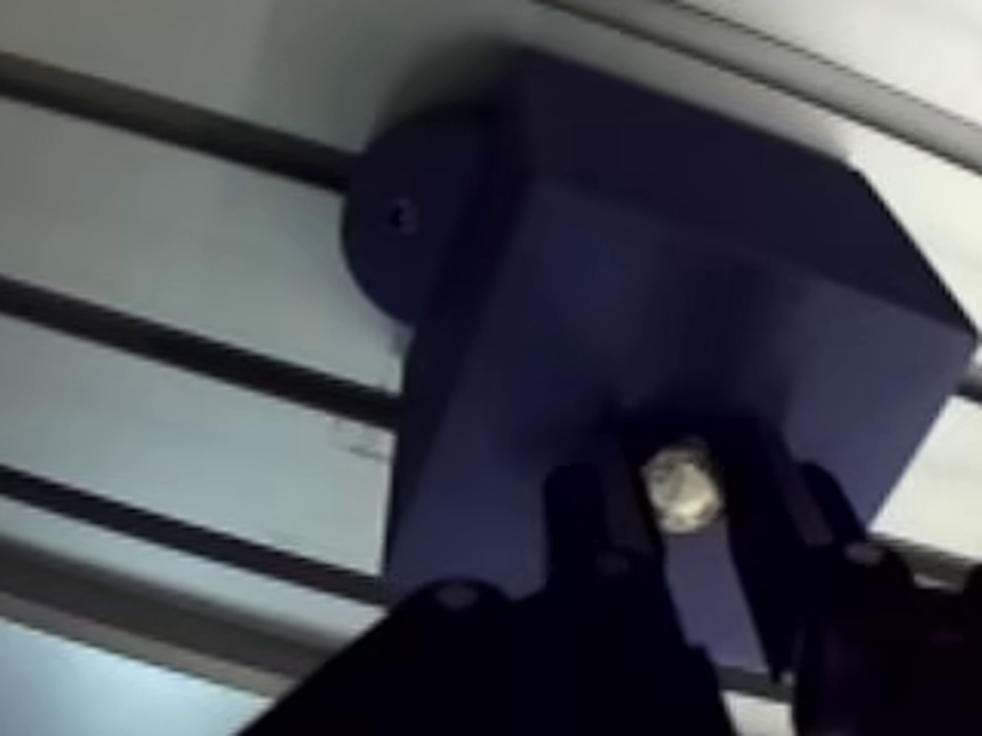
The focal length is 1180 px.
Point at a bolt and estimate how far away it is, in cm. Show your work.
Pixel: (682, 486)
Opposite edges: (667, 450), (698, 533)
Apparent size = sqrt((698 - 667)^2 + (533 - 450)^2) = 89 px
Physical size: about 1.4 cm
Depth = focal length * physical size / apparent size = 1180 * 1.4 / 89 = 18.6 cm
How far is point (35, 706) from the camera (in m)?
0.288
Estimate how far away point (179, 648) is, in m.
0.283
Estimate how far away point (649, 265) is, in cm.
16.5
